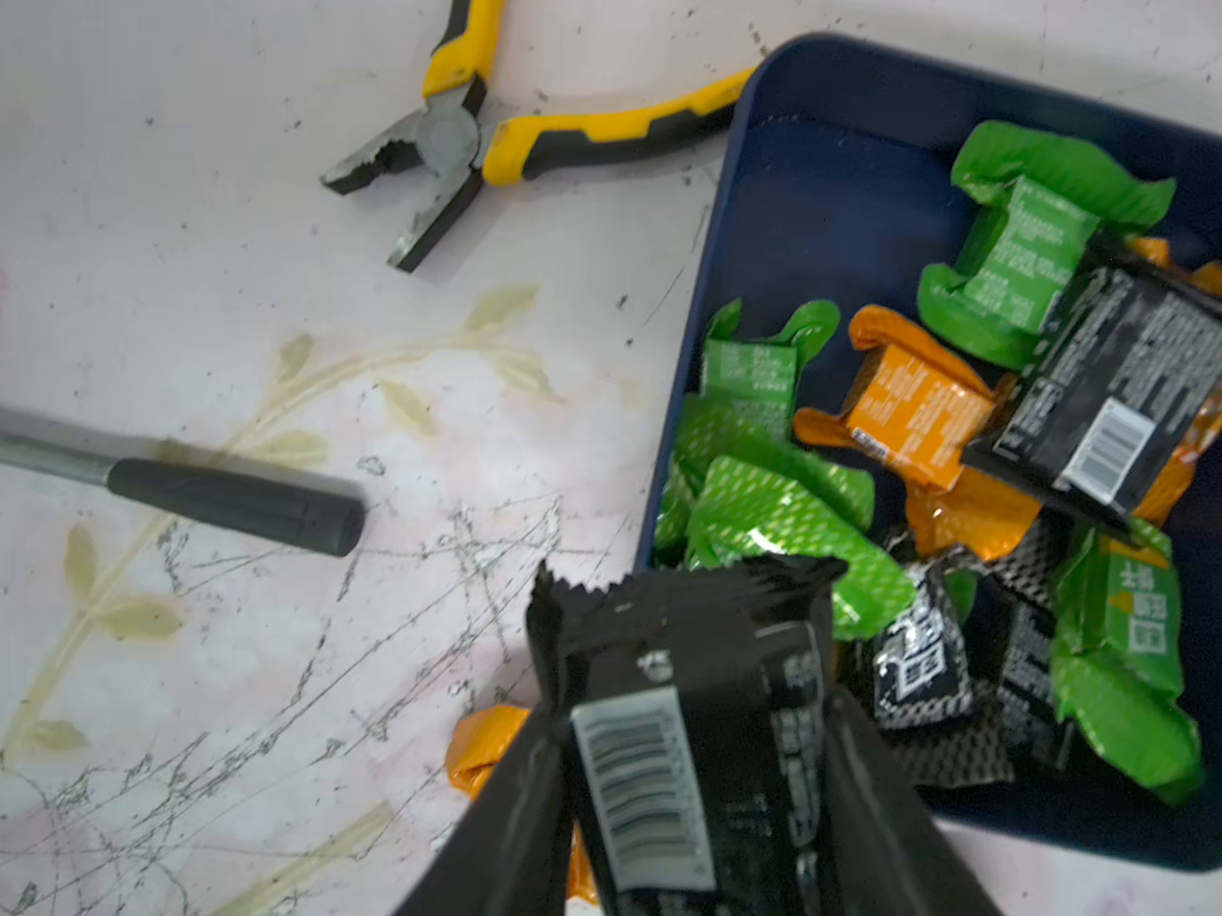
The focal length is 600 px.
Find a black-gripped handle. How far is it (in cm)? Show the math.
Location: (300, 517)
Edges: (108, 474), (361, 530)
Apparent size = sqrt((361 - 108)^2 + (530 - 474)^2) = 259 px
Actual size ≈ 8.4 cm
Distance from the camera = focal length * actual size / apparent size = 600 * 8.4 / 259 = 19.5 cm
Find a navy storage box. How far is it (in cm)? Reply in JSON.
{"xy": [839, 209], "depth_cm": 21.3}
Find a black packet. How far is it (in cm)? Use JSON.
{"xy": [1140, 343], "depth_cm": 18.1}
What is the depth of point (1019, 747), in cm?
19.0
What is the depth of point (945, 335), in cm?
19.8
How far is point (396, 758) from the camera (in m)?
0.216
